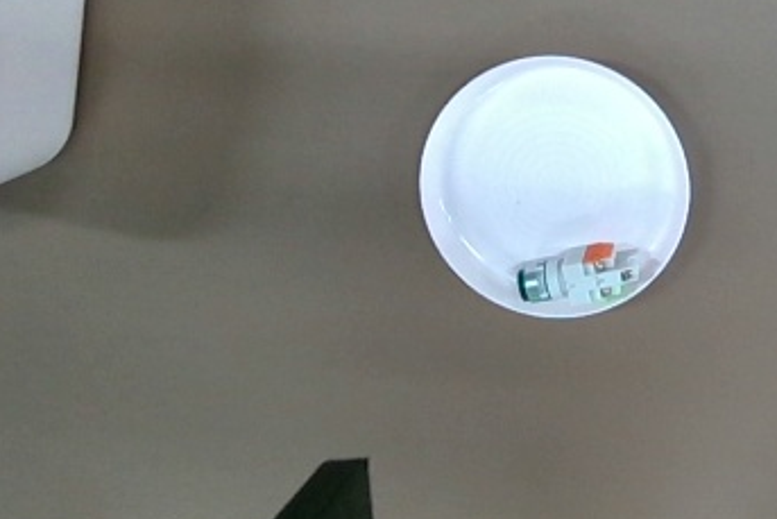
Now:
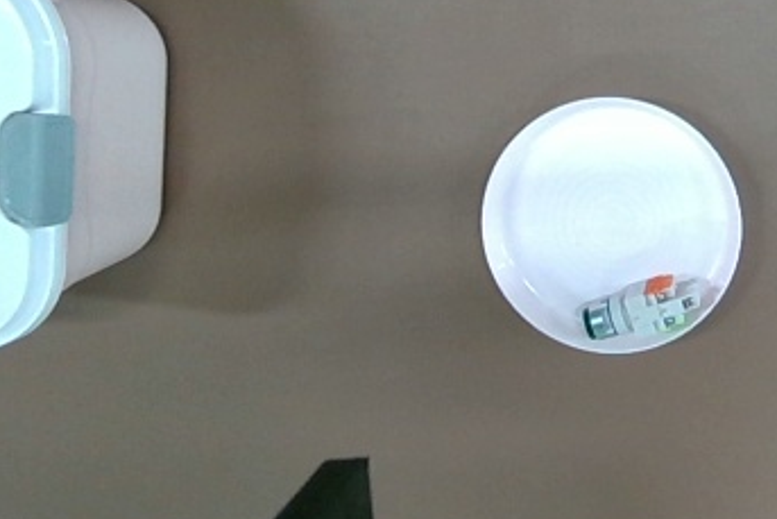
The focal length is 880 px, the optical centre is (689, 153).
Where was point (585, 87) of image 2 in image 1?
[542, 41]
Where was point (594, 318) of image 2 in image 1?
[529, 280]
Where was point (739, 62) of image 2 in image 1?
[705, 33]
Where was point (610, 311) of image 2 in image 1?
[546, 275]
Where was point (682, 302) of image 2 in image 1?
[621, 274]
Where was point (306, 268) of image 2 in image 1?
[229, 199]
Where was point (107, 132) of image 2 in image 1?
[13, 38]
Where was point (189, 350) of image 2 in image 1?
[94, 272]
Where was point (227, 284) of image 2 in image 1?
[141, 207]
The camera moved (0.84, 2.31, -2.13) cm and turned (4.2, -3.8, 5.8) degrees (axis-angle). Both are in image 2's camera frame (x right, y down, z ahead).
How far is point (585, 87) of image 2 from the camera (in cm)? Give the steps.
Match in image 1: (542, 41)
Lens distortion: small
Corrected for the turn = (542, 41) rotated by (-4.2, 3.8, -5.8) degrees = (595, 119)
Shift in y = 119 − 87 = 32 px
Pixels from centre = 119 − 153 = -34 px
Depth = (focal length × move down − pixels from centre × move ahead) / shift = (880 × 2.31 − (-34) × (-2.13)) / 32 = (2032.8 − 72.42) / 32 = 1960.38 / 32 = 61.3 cm
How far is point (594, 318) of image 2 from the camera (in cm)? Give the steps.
Match in image 1: (529, 280)
Lens distortion: small
Corrected for the turn = (529, 280) rotated by (-4.2, 3.8, -5.8) degrees = (604, 358)
Shift in y = 358 − 318 = 40 px
Pixels from centre = 358 − 153 = 205 px
Depth = (focal length × move down − pixels from centre × move ahead) / shift = (880 × 2.31 − 205 × (-2.13)) / 40 = (2032.8 − (-436.65)) / 40 = 2469.45 / 40 = 61.7 cm
